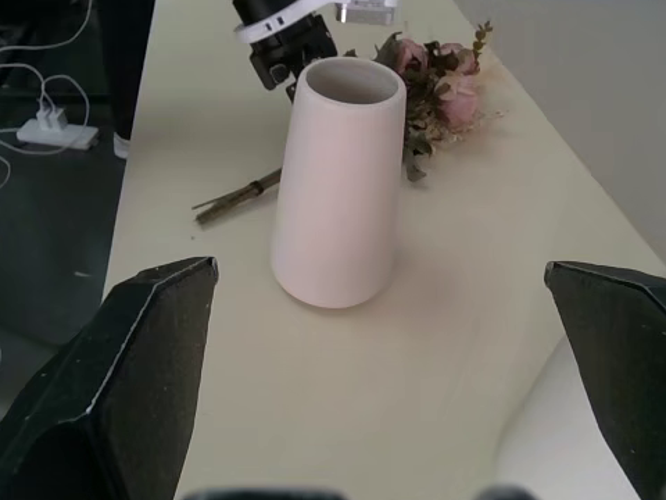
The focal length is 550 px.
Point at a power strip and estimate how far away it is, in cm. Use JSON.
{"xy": [49, 132], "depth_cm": 166.0}
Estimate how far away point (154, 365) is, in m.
0.071
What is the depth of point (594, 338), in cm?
8.8
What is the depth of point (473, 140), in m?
0.526
